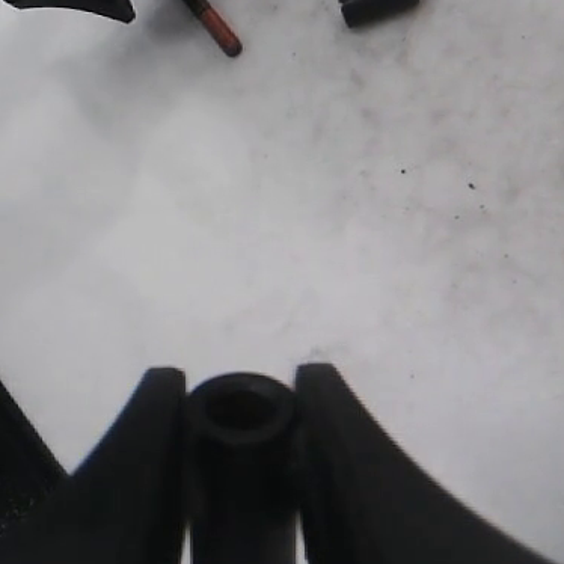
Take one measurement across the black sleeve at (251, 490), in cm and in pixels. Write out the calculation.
True span ≈ 1.6 cm
Endpoints: (187, 490), (296, 490)
Apparent span = 296 - 187 = 109 px
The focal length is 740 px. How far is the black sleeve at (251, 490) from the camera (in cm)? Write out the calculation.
Distance from the camera = focal length × true span / apparent span = 740 × 1.6 / 109 = 10.9 cm
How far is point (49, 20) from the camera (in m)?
0.426
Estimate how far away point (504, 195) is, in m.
0.302
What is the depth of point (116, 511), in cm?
7.7
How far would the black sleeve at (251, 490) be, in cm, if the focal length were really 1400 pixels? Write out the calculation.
Distance from the camera = focal length × true span / apparent span = 1400 × 1.6 / 109 = 20.6 cm
